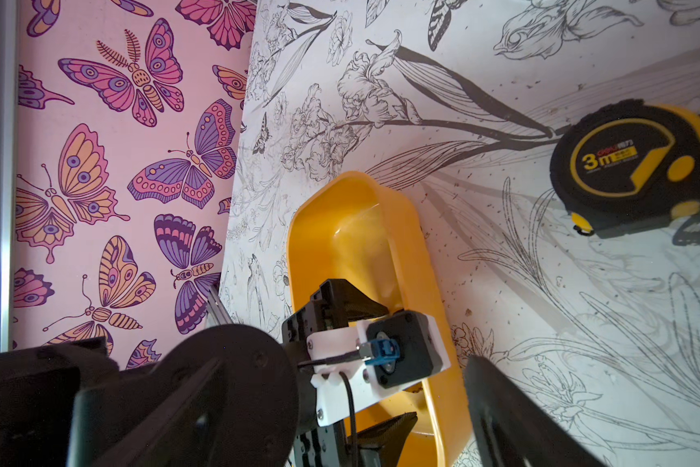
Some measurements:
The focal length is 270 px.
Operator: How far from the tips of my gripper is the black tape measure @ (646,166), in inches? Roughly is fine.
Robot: Something like 6 in.
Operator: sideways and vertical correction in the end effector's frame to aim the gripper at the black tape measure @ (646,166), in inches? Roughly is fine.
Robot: The gripper should go 6 in right and 2 in up.
